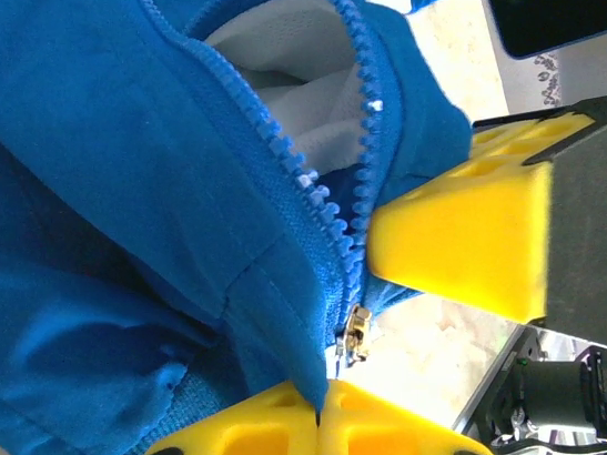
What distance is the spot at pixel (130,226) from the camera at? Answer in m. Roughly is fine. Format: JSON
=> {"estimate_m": 0.10}
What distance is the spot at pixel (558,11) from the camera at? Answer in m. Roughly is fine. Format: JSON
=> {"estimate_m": 0.13}
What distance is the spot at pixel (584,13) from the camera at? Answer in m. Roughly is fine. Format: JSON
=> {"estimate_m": 0.12}
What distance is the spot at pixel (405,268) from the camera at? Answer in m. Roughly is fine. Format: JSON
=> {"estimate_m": 0.10}
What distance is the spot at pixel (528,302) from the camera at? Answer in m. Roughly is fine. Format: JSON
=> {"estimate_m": 0.09}
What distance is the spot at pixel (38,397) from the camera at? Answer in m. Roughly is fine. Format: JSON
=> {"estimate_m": 0.11}
